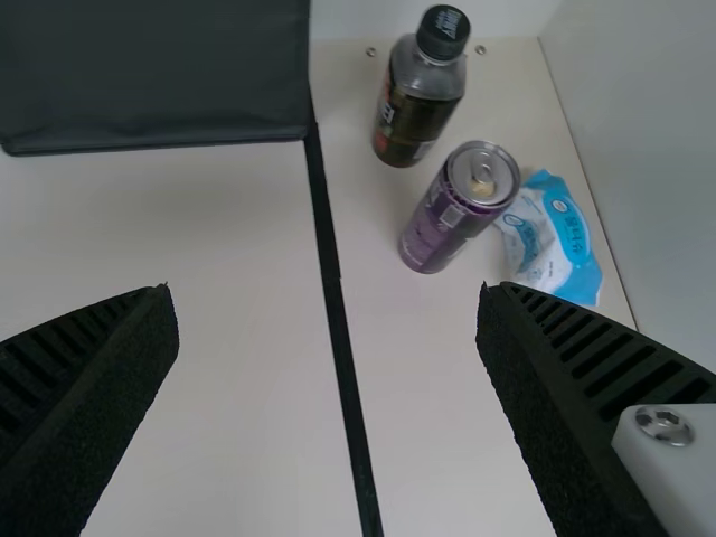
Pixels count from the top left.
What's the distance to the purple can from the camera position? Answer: The purple can sits about 31.1 cm away.
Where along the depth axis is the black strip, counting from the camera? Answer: About 37.3 cm.
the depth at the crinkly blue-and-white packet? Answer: 39.5 cm from the camera.
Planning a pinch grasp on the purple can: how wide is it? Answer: Looks like 5.2 cm.
